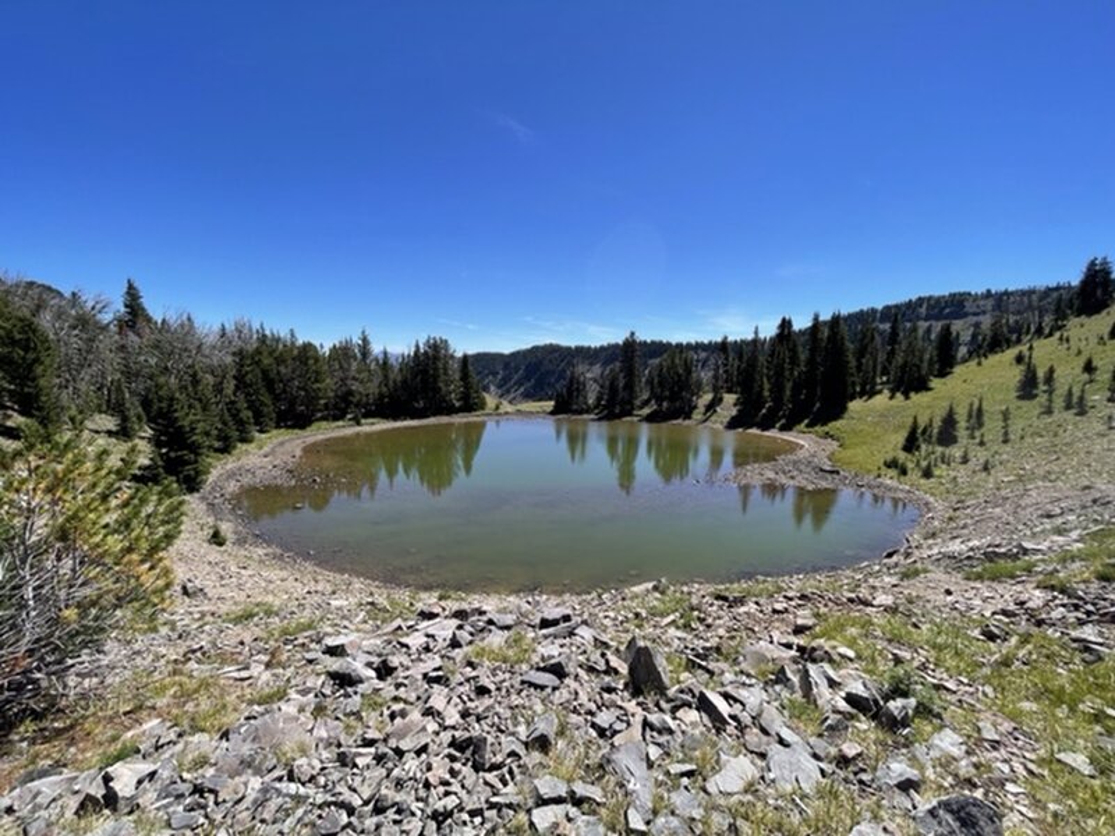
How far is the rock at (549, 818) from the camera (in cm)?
409.8
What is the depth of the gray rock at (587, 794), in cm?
434.0
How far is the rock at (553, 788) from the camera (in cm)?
434.4
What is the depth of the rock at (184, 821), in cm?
403.9
